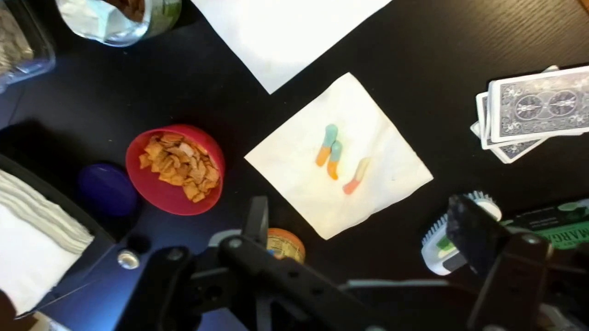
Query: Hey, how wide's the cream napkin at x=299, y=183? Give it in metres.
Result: 0.171
